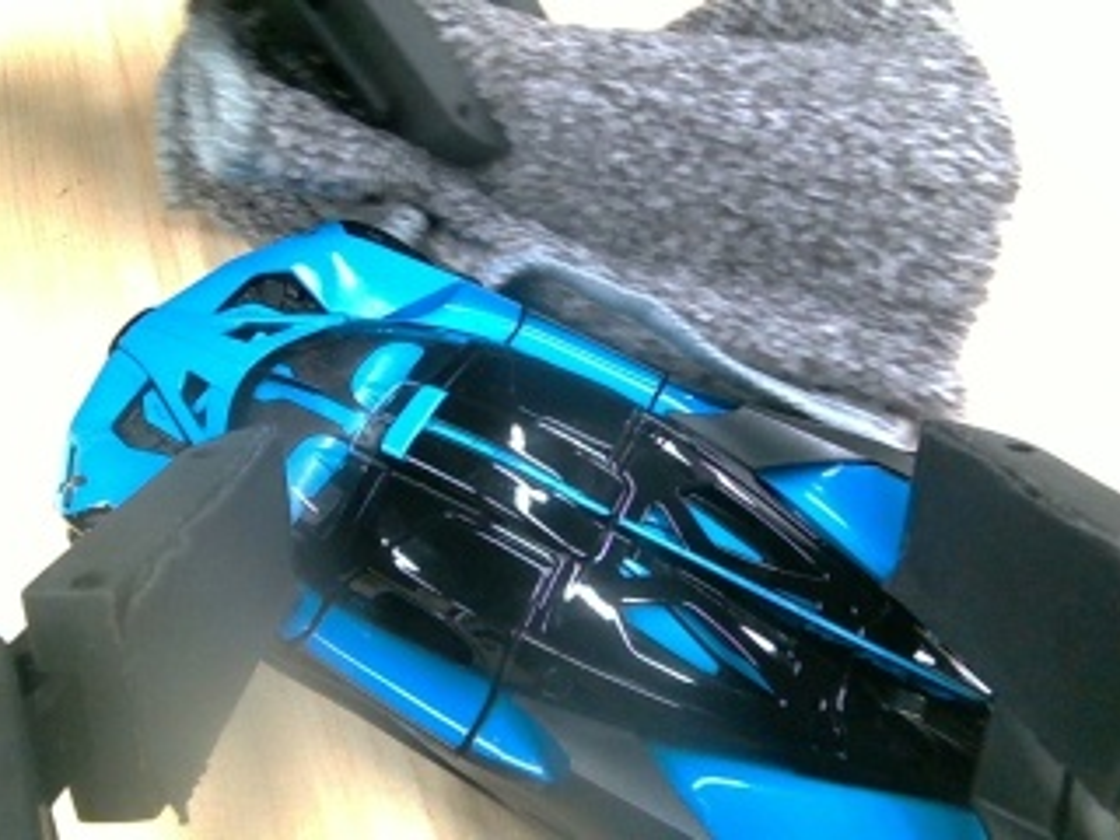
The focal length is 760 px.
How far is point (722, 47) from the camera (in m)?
0.12
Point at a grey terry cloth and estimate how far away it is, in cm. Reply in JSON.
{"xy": [736, 208], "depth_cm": 12.0}
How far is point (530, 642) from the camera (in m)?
0.09
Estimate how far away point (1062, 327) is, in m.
0.15
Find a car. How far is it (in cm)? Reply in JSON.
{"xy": [593, 561], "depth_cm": 9.3}
